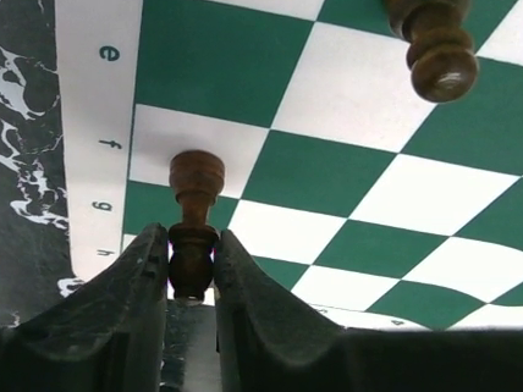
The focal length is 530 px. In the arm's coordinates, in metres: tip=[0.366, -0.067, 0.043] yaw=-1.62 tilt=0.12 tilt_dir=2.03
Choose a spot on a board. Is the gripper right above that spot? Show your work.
Board: at (510, 209)
Where the gripper would land: (188, 235)
Error right in the image ~ 0.097 m
Error up in the image ~ -0.006 m (as if seen from straight overhead; perspective puts the point's pixel above the landing spot)
Image right, in the arm's axes = (cos(yaw), sin(yaw)) = (cos(-1.62), sin(-1.62)) = (-0.049, -0.999)
Image up, in the arm's axes = (-sin(yaw), cos(yaw)) = (0.999, -0.049)
Move = error right * image right + error up * image up = 0.097 * (-0.049, -0.999) + (-0.006) * (0.999, -0.049) = (-0.011, -0.097) m
Target = tip + move = (0.366, -0.067) + (-0.011, -0.097) = (0.355, -0.164) m
Length of the move = sqrt((-0.011)**2 + (-0.097)**2) = 0.098 m
Lined up (within 0.02 m)? 0.098 >= 0.02, so no
